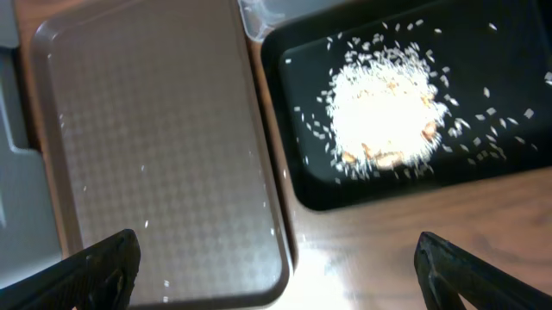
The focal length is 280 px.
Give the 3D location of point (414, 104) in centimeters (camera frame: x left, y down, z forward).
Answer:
(-14.2, -5.0, 28.1)

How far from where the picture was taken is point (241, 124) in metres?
0.324

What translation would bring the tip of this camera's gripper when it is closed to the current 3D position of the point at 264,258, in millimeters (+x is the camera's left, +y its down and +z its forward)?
(10, 86, 227)

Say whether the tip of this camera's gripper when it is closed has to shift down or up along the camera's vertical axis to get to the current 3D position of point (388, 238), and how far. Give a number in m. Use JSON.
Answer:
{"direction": "down", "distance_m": 0.054}

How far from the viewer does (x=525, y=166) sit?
26.2 cm

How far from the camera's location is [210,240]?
337mm

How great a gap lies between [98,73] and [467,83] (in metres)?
0.432

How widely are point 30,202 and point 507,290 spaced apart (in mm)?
482

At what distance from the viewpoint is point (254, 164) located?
32.1cm

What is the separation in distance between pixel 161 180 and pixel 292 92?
194 millimetres

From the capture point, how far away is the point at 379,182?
0.956ft

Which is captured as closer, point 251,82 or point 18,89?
point 251,82

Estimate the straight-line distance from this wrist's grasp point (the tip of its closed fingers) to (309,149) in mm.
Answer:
221

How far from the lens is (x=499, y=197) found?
0.268 metres

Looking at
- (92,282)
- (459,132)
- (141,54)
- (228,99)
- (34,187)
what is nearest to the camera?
(92,282)

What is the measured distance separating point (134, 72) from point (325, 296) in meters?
0.354

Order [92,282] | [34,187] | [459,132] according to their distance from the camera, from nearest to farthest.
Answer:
1. [92,282]
2. [459,132]
3. [34,187]

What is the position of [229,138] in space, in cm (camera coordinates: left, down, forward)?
(5.1, -1.8, 32.7)

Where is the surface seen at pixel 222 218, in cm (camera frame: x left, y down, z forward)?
(6.1, 7.7, 33.3)

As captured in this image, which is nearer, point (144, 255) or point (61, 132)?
point (144, 255)

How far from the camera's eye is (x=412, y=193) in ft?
0.915

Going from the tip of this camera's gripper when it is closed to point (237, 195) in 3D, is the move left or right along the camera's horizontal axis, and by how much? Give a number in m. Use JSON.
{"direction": "left", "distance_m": 0.042}

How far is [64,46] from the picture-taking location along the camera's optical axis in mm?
378

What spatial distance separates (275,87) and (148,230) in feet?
0.788

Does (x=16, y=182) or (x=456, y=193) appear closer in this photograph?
(x=456, y=193)

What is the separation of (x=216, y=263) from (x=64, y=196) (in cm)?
23.5

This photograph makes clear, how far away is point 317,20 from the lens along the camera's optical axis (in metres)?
0.287
